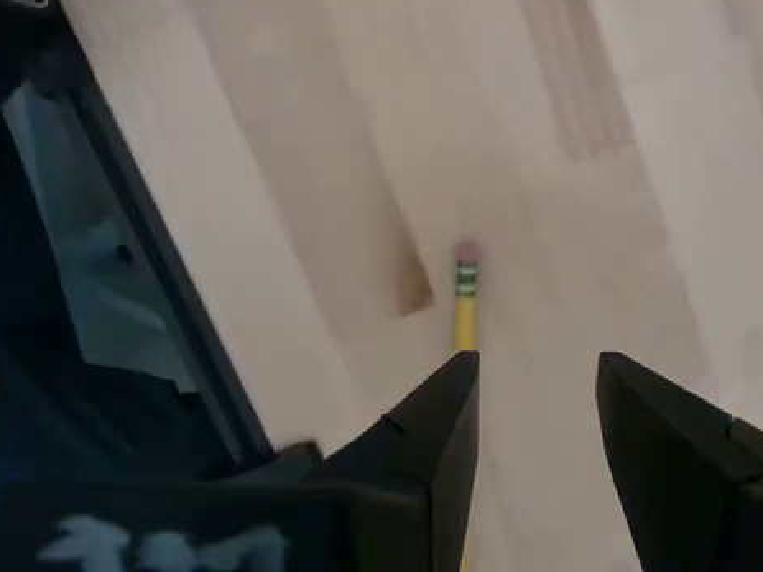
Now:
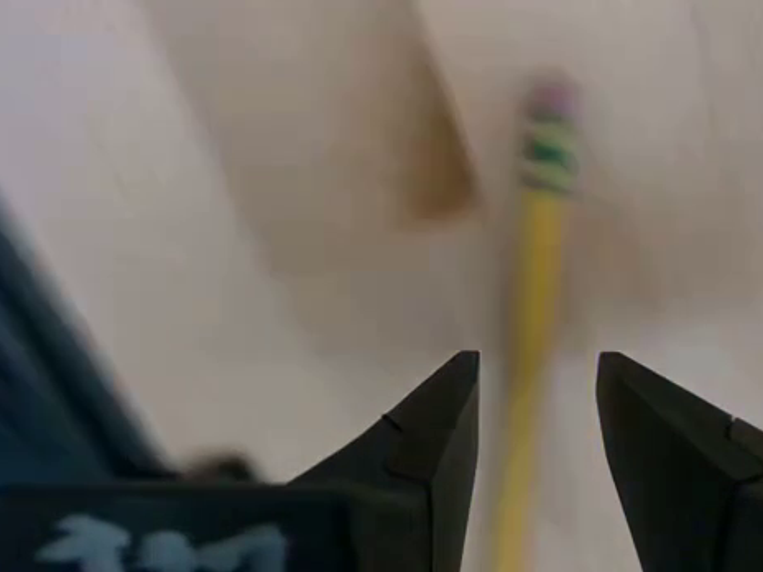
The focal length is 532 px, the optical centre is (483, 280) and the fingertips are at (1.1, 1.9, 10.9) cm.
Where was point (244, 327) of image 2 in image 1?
[317, 371]
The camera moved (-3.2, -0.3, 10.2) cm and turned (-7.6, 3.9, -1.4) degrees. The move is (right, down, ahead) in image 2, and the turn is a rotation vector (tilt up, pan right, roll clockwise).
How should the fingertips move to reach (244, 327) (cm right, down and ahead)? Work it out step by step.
In image 1: (317, 371)
Lens distortion: small
Without the rotation = (317, 371) rotated by (7.6, -3.9, 1.4) degrees = (277, 296)
Parallax in x = 277 - 244 = 33 px
Pixels from centre = 277 - 483 = -206 px
Depth = (focal length * move right - pixels from centre * move ahead) / parallax = (532 * (-3.2) - (-206) * 10.2) / 33 = (-1702.4 - (-2101.2)) / 33 = 398.8 / 33 = 12.1 cm
Right of the camera = (x - centre x) * depth / focal length = (244 - 483) * 12.1 / 532 = -5.4 cm
Down from the camera = (y - centre y) * depth / focal length = (327 - 280) * 12.1 / 532 = 1.1 cm
Offset = (right, down, depth) - fingertips = (-5.4, 1.1, 12.1) - (1.1, 1.9, 10.9) = (-6.5, -0.8, 1.2) cm
Would closing now pinch that exact spot? no
